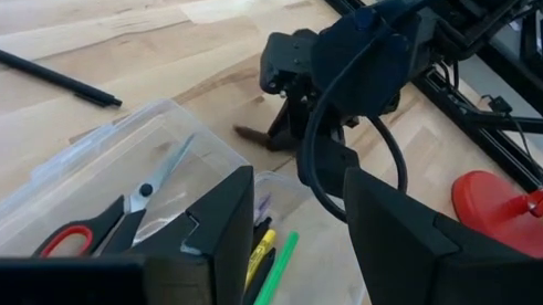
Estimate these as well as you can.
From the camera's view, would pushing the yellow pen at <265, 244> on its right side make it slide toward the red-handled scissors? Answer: yes
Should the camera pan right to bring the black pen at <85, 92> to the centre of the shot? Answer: no
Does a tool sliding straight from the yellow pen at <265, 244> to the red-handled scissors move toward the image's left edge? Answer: yes
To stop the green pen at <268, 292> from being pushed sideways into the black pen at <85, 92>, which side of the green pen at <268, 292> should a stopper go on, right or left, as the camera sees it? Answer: left
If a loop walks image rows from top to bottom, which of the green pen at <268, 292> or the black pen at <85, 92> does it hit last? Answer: the green pen
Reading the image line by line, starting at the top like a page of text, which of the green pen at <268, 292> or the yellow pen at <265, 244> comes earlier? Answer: the yellow pen
